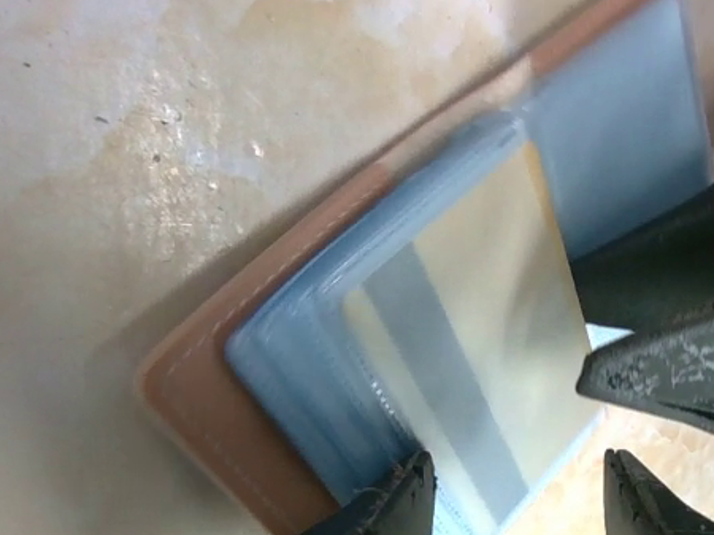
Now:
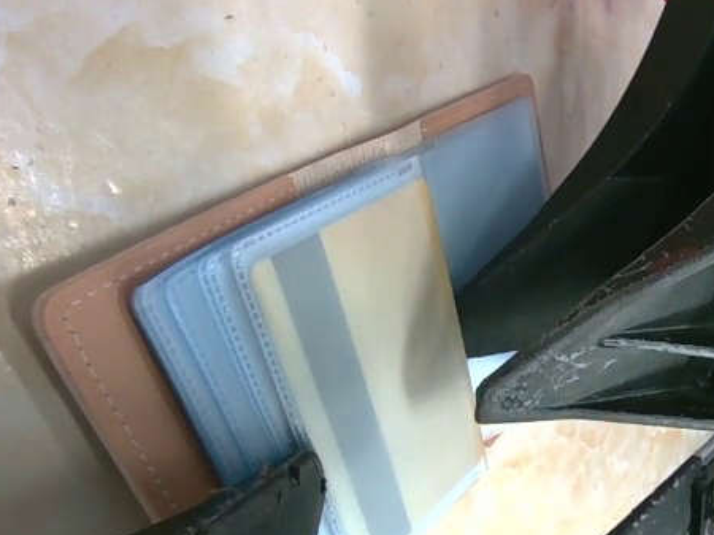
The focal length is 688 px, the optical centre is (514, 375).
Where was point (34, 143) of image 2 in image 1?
[185, 98]
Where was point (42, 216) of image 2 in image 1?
[183, 175]
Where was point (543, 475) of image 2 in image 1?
hidden
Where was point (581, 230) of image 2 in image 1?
out of view
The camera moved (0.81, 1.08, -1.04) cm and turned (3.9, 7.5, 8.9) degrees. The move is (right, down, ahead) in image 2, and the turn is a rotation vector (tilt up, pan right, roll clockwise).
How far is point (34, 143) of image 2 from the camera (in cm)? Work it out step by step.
Same point in image 1: (185, 98)
Lens distortion: too large to triangulate
Depth ~ 10.5 cm
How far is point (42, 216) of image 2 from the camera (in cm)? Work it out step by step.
Same point in image 1: (183, 175)
Lens distortion: too large to triangulate
Depth ~ 10.7 cm
